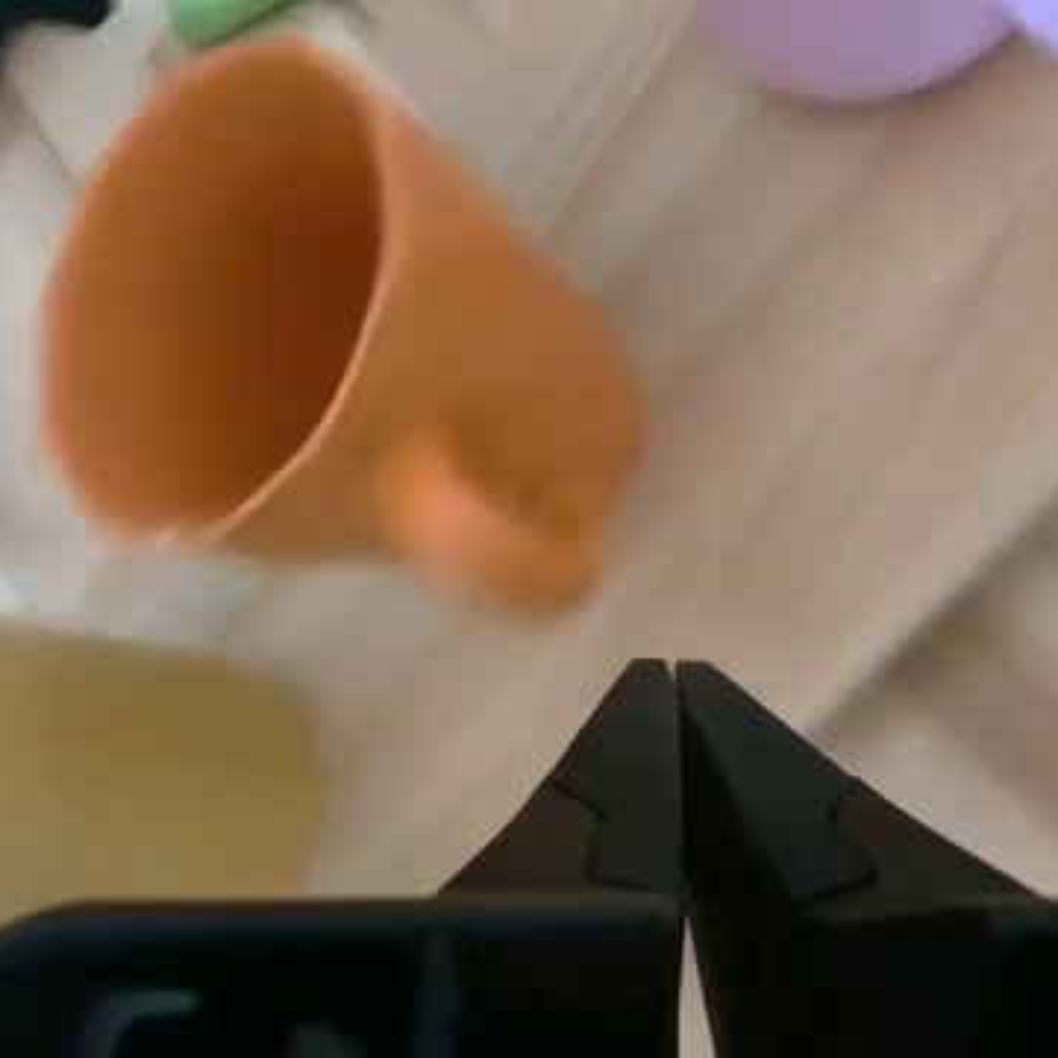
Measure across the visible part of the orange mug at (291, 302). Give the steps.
Real size ≈ 11.2 cm
Edge pixels: (56, 259), (625, 363)
Size in pixels = √((625 − 56)² + (363 − 259)²) = 578 px
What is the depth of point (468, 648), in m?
0.224
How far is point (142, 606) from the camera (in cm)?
28.8
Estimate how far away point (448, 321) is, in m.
0.150
